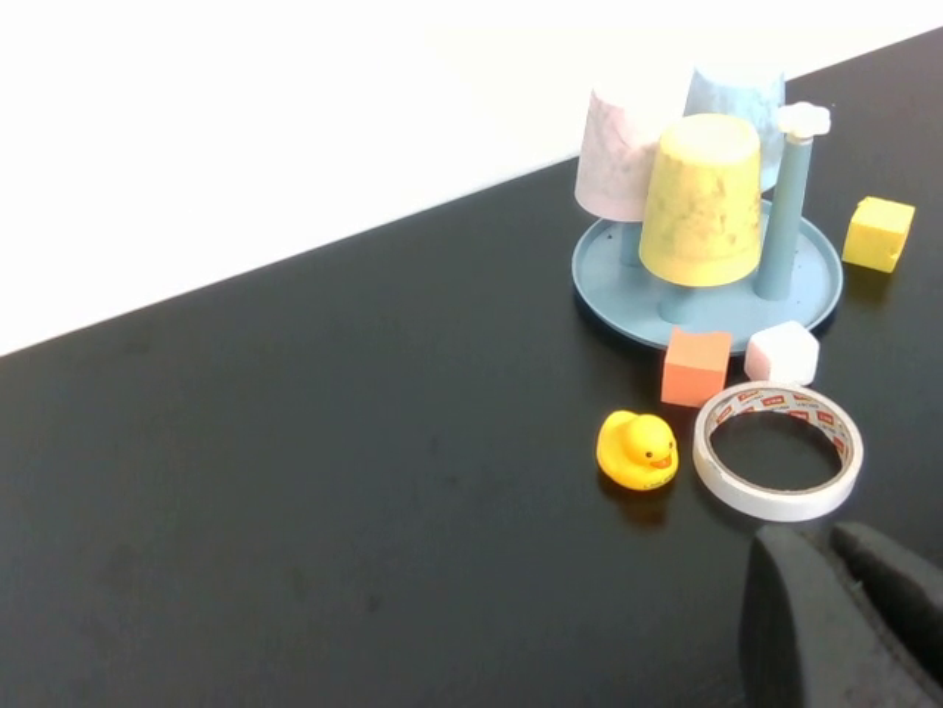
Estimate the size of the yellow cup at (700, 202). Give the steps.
Actual size ≈ 11.1 cm
Edge pixels: (700, 115), (700, 285)
Size in pixels = 285 - 115 = 170 px
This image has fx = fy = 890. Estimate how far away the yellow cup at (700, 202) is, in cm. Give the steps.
Distance = focal length × actual size / size in pixels = 890 × 11.1 / 170 = 58.1 cm
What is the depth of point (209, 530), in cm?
56.5
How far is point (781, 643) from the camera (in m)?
0.099
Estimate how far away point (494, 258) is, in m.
0.758
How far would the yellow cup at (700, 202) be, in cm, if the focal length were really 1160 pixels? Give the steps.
Distance = focal length × actual size / size in pixels = 1160 × 11.1 / 170 = 75.7 cm
